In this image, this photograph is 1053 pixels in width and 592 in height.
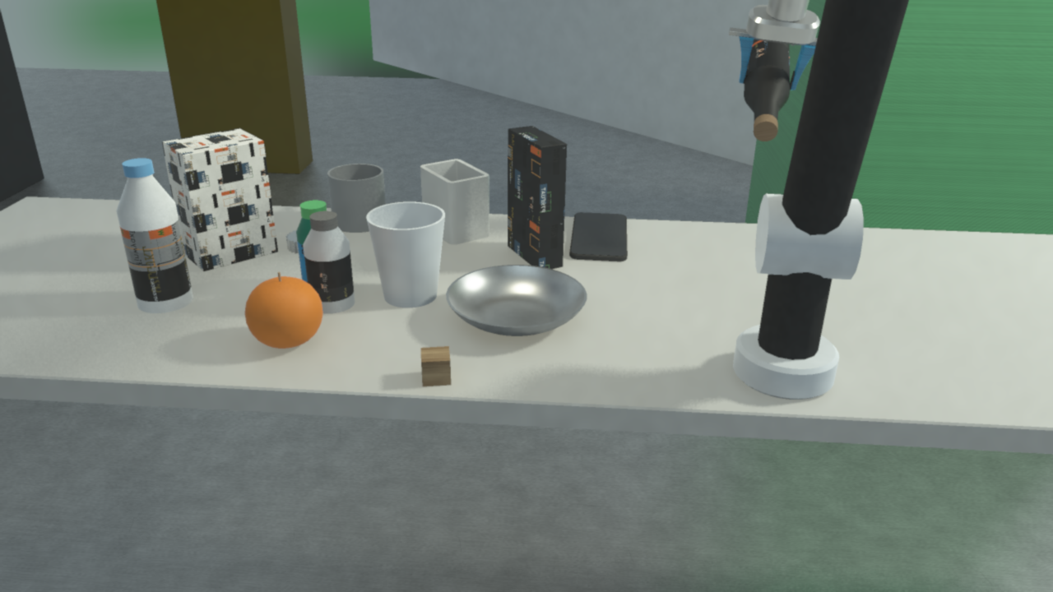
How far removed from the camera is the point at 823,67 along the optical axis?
0.650 metres

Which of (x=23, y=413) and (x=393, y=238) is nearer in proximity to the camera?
(x=393, y=238)

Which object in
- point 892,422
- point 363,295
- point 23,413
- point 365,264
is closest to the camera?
point 892,422

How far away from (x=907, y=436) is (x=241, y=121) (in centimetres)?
325.8

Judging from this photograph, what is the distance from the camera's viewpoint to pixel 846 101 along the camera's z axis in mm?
653

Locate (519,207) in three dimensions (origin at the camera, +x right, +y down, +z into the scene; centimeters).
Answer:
(-0.9, -11.6, 108.1)

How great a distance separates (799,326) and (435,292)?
421mm

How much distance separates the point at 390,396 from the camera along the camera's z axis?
810mm

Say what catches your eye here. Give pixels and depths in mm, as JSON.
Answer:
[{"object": "bowl", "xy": [516, 299], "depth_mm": 988}, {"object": "bottle", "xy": [152, 241], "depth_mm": 918}]

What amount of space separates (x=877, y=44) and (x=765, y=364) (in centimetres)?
31.6

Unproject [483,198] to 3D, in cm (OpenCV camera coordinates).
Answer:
(-6.0, -13.5, 114.2)

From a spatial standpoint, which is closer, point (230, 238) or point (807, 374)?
point (807, 374)

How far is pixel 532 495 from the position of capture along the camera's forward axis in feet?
5.662

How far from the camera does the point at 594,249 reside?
1.115m

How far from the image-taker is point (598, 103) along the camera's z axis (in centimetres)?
438.5

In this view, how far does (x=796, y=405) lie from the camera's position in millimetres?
800

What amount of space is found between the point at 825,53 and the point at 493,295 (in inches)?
18.85

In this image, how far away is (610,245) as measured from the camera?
1128mm
